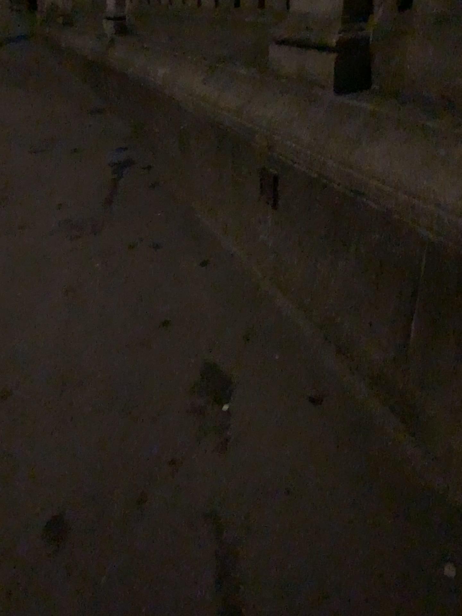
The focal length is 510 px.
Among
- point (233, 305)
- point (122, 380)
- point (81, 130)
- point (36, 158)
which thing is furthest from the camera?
point (81, 130)

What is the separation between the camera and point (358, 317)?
152cm

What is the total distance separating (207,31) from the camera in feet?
9.71

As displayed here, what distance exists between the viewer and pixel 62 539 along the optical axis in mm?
1322

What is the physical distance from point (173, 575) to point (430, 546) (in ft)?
2.06

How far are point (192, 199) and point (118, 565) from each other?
1906mm

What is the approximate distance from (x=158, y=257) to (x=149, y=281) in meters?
0.21

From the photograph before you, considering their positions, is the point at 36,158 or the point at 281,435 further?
the point at 36,158

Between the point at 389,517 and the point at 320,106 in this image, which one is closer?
the point at 389,517

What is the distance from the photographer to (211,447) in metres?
1.53

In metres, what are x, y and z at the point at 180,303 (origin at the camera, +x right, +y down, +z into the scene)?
(-0.21, 0.01, 2.15)

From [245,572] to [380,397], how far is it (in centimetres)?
62

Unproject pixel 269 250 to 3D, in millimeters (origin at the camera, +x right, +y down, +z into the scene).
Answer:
(158, -204, 2035)

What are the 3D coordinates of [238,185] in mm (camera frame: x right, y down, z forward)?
(35, -492, 2160)

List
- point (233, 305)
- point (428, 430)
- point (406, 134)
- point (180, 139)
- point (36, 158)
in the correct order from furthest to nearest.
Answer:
point (36, 158) → point (180, 139) → point (233, 305) → point (428, 430) → point (406, 134)

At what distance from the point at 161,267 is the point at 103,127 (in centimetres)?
240

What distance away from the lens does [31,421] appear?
1.66 m

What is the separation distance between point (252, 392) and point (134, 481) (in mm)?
479

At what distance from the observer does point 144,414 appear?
1655mm

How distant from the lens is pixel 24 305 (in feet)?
7.30

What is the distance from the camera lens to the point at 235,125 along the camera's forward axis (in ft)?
6.44

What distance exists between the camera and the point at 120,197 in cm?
309

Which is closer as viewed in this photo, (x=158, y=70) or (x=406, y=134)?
(x=406, y=134)
